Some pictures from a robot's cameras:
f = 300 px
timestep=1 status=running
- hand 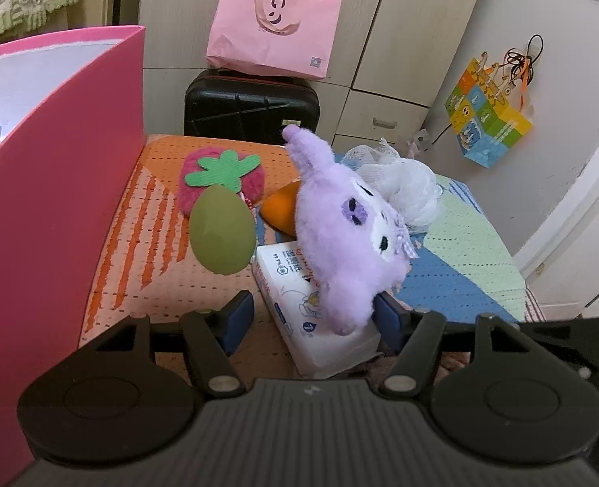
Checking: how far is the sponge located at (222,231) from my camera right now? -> 158 millimetres
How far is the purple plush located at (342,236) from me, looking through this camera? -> 128 millimetres
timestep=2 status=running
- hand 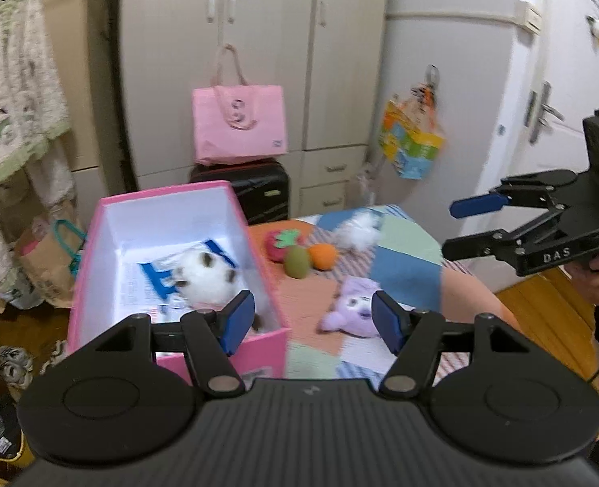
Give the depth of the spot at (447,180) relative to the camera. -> 962 millimetres
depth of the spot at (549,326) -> 1093 millimetres
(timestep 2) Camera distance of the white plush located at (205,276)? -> 342 millimetres
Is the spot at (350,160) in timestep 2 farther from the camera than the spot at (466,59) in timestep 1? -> Yes
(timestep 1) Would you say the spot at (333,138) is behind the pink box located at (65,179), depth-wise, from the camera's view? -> Yes
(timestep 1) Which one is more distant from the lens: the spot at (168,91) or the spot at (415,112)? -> The spot at (415,112)
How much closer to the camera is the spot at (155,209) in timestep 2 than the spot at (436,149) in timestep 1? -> 567 millimetres
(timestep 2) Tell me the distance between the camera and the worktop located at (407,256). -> 508 millimetres
